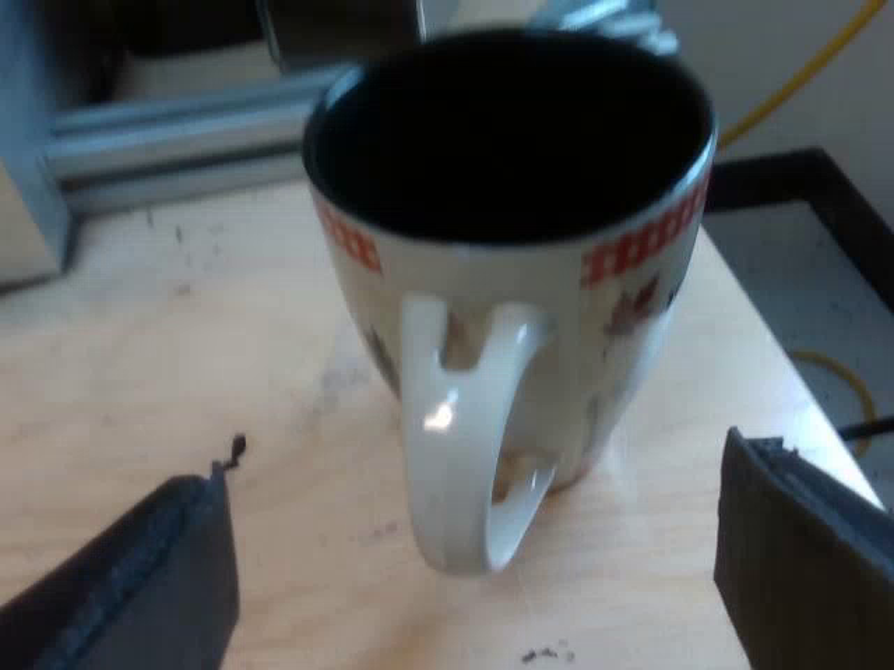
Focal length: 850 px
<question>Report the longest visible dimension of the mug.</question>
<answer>0.10 m</answer>
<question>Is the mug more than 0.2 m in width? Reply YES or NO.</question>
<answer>NO</answer>
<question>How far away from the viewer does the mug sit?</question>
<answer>0.22 m</answer>
